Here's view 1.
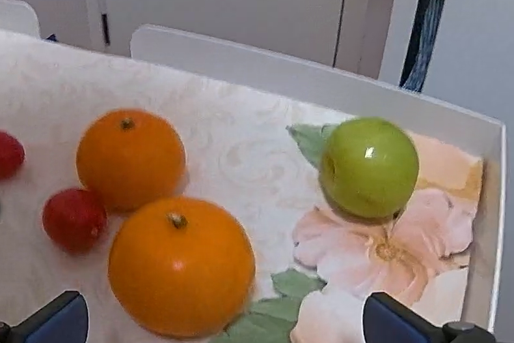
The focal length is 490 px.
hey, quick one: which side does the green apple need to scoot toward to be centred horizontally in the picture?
left
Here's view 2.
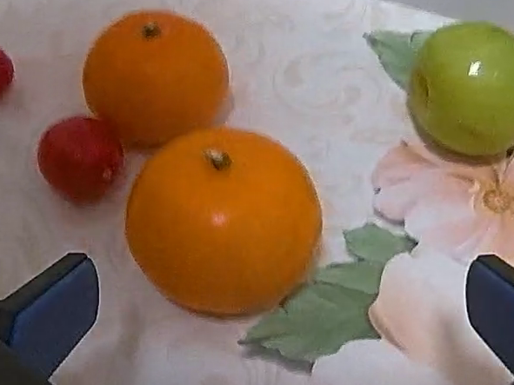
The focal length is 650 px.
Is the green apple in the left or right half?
right
